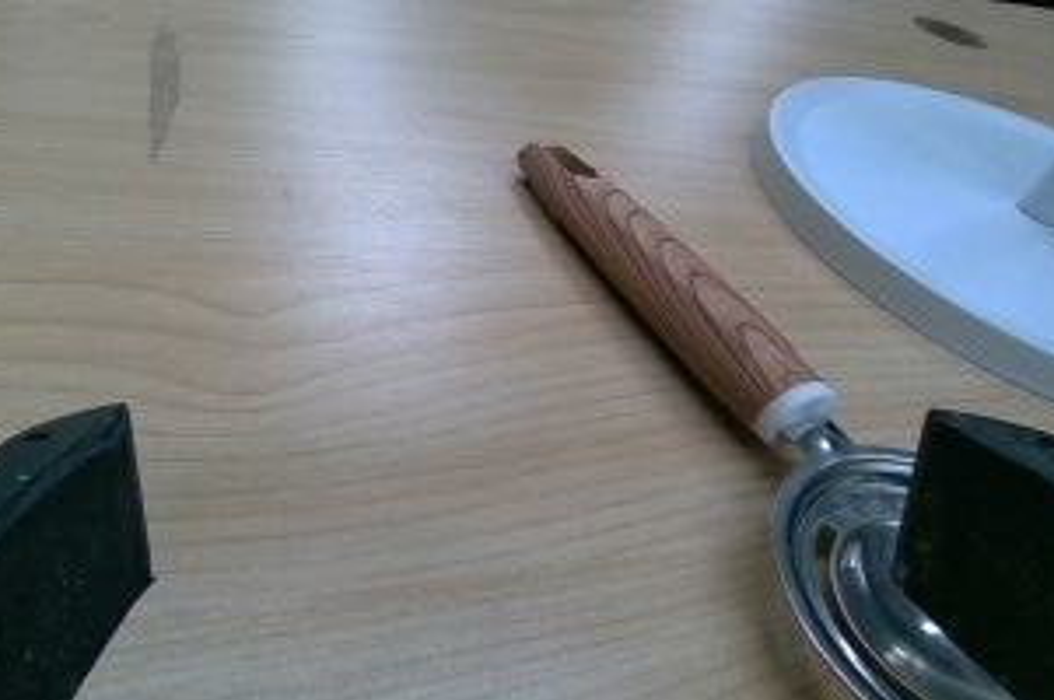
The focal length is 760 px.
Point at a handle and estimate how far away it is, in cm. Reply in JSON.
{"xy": [726, 341], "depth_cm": 17.4}
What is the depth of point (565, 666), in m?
0.128
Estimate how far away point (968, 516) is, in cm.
8.5
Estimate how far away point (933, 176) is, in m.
0.279
